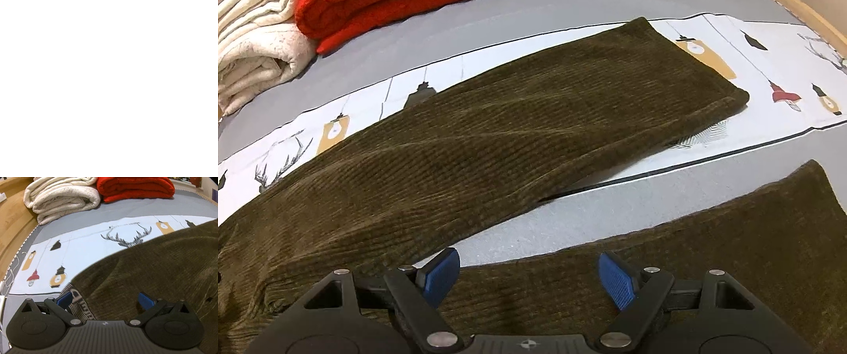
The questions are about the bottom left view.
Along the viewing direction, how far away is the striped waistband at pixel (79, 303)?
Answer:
~7.2 inches
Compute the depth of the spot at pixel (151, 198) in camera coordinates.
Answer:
~21.6 inches
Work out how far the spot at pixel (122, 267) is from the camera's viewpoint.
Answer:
~8.6 inches
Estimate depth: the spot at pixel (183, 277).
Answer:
~6.9 inches
